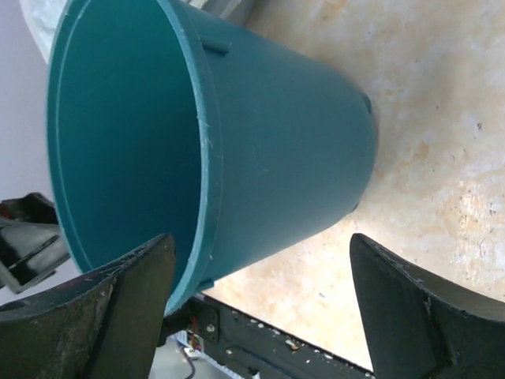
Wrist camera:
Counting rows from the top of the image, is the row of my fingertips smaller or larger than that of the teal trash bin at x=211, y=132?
larger
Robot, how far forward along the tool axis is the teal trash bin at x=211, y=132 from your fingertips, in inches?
2.0
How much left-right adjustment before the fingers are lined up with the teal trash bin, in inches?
left by 1.0
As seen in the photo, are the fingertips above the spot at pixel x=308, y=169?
no
